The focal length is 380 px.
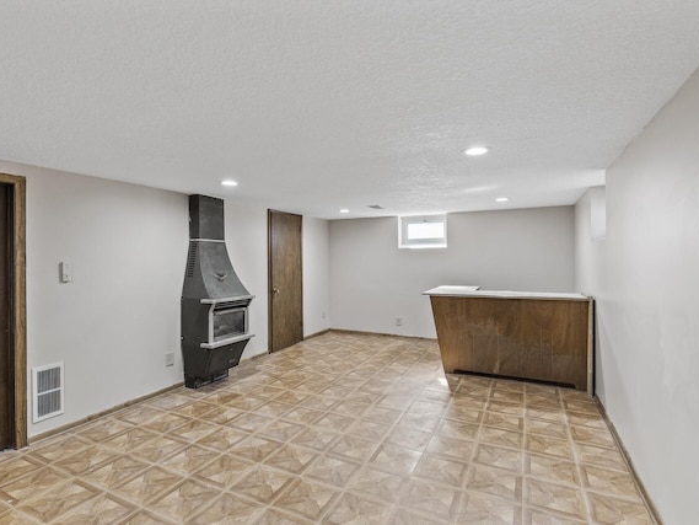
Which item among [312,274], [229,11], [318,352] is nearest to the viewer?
[229,11]

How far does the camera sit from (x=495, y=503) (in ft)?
6.83

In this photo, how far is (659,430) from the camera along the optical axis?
1.91 meters

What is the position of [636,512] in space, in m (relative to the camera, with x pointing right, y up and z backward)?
(1.48, -1.29, -2.00)

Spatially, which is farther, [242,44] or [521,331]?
[521,331]

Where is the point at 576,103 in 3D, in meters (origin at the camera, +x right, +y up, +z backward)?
(1.03, 0.72, -1.76)

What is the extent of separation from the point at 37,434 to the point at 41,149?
207 centimetres

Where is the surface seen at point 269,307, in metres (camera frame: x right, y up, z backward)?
(-1.12, -0.64, -5.32)

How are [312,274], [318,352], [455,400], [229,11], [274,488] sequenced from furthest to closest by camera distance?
[312,274], [318,352], [455,400], [274,488], [229,11]

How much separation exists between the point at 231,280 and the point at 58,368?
1.74 m

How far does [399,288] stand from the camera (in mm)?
6300

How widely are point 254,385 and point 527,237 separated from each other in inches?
163

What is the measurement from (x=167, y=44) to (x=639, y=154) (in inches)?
96.2

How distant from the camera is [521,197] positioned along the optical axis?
14.5 ft

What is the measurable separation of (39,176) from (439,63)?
2.99m

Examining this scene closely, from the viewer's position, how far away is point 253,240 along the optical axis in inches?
198

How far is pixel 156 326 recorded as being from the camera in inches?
147

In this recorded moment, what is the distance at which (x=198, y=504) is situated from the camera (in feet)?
6.76

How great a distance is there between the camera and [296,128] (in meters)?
2.02

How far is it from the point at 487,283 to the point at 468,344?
5.65 feet

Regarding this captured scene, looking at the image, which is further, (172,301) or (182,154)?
(172,301)

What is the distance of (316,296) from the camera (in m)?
6.48
